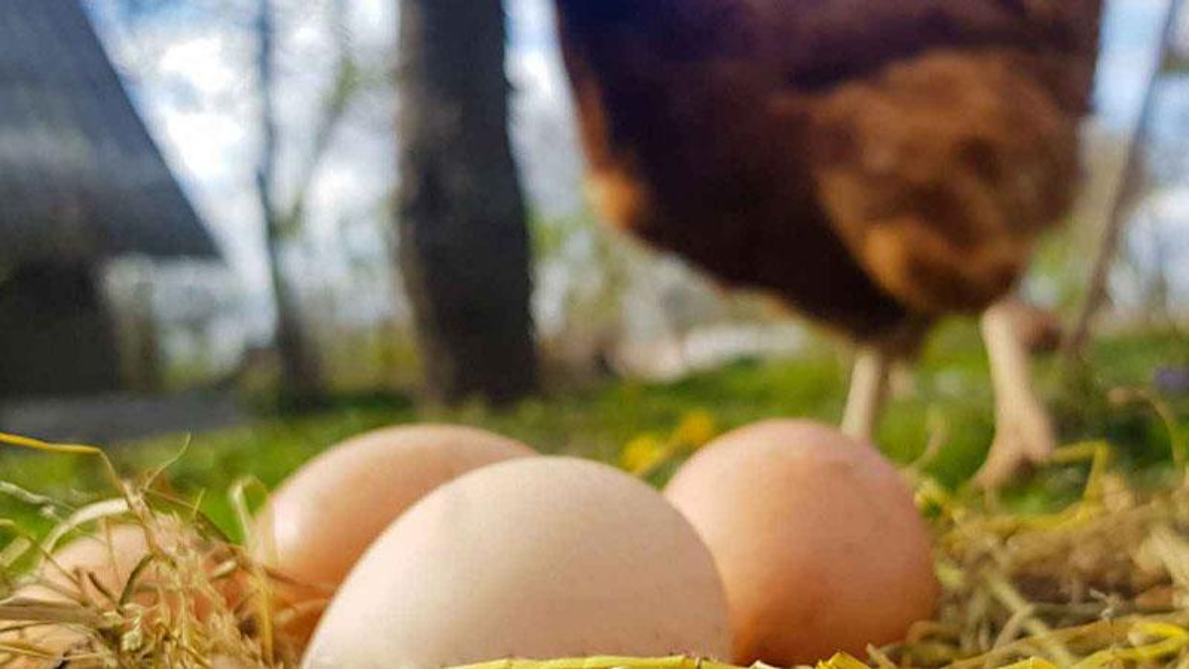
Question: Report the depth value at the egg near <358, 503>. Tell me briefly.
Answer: Roughly 28.6 centimetres from the viewpoint.

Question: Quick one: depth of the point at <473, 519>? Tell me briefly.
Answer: About 25.5 centimetres from the camera.

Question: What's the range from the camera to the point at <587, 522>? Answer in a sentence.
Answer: It's about 25.4 centimetres away.

